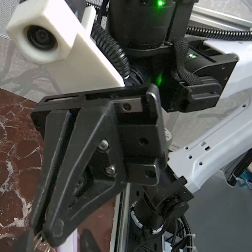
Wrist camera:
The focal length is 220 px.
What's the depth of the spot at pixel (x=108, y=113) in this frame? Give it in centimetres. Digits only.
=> 15.0
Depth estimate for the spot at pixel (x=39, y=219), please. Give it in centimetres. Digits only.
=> 11.8
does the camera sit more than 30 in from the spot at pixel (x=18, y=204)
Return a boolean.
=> false
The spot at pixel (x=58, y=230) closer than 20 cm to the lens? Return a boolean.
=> true
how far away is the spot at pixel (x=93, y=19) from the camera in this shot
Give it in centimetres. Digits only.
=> 14.3
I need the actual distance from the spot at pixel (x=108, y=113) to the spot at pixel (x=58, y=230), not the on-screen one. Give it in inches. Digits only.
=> 2.9
